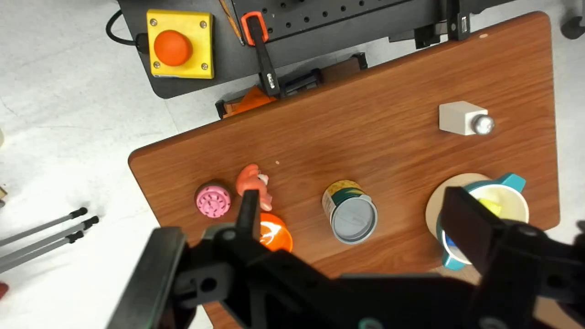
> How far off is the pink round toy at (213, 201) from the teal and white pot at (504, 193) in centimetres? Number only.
40.9
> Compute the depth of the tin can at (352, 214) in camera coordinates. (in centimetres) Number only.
45.4
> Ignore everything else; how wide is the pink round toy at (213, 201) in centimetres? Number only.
4.3
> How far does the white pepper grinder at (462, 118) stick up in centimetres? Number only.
7.9
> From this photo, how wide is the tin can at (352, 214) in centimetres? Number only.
6.3
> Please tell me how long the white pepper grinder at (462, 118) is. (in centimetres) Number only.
7.5
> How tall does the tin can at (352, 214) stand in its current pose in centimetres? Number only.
6.7
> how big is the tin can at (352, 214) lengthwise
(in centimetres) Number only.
9.1
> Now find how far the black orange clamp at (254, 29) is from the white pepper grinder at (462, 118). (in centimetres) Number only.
28.9
